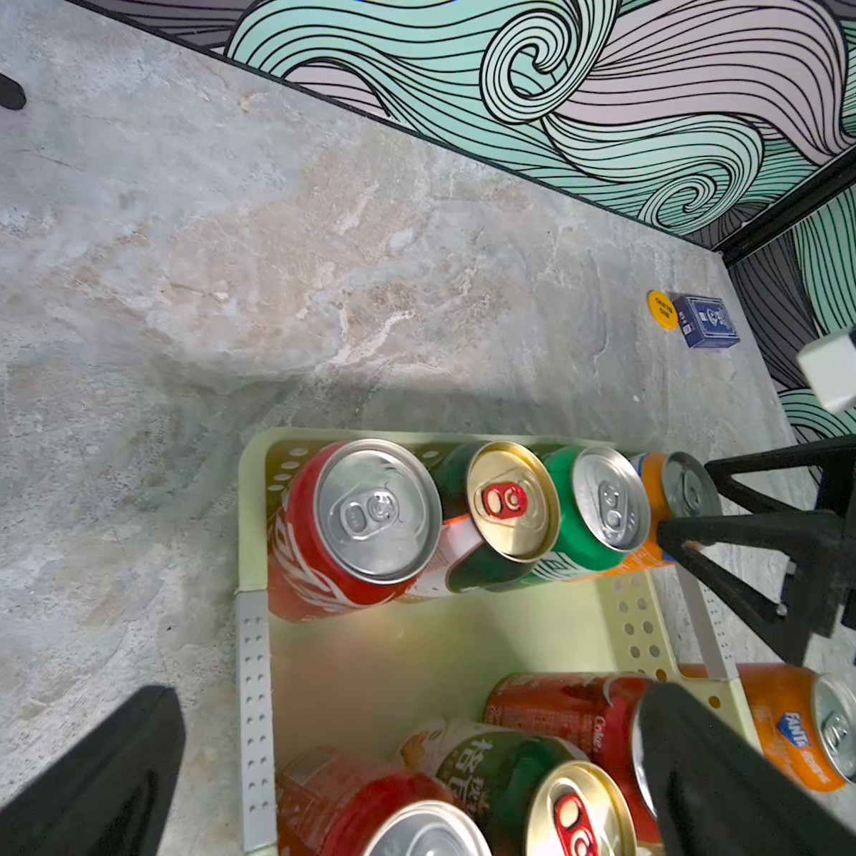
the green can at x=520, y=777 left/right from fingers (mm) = right: 42
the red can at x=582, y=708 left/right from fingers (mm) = right: 83
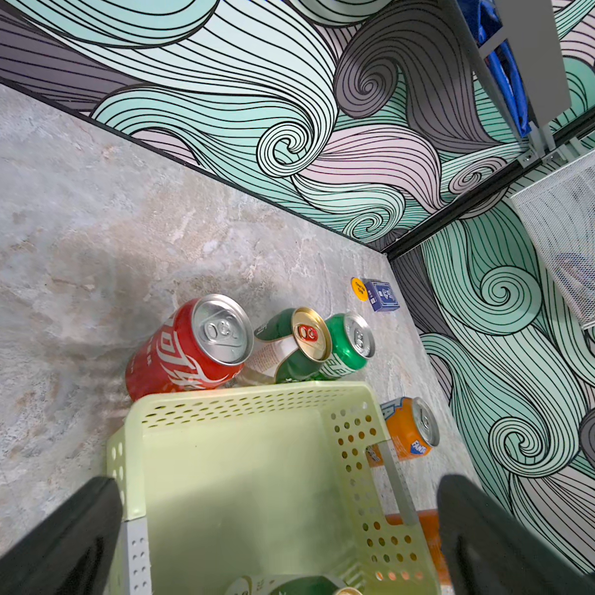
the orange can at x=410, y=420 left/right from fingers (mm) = right: 151
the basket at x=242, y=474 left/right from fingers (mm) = left: 35
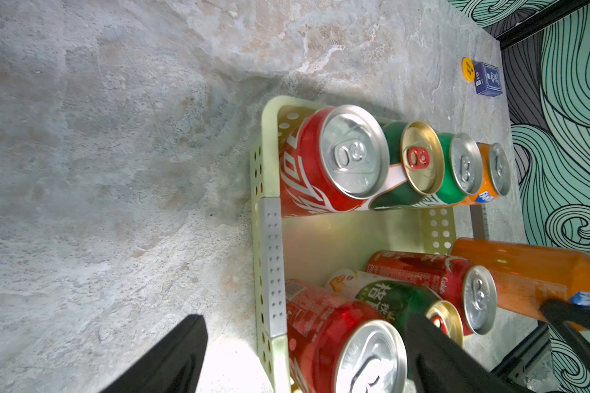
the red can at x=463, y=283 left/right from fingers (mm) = right: 130
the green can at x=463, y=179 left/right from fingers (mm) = right: 140
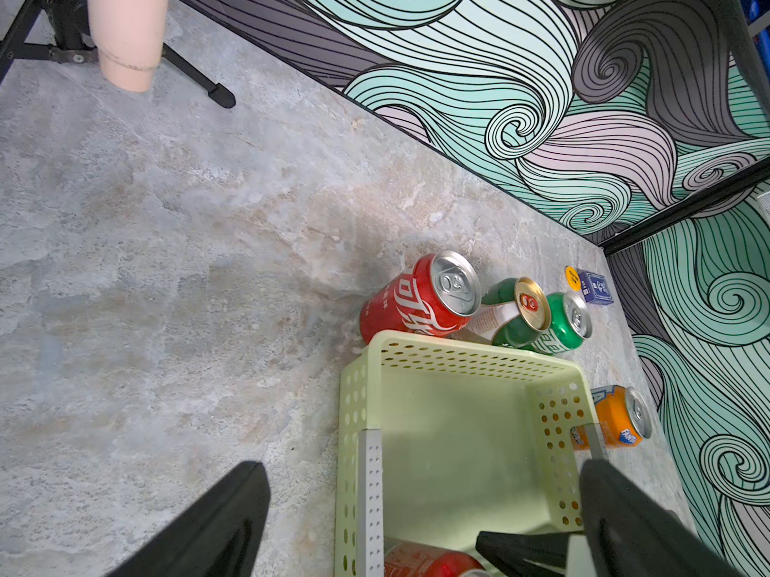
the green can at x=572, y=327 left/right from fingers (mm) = right: 164
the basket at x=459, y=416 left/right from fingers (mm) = right: 40
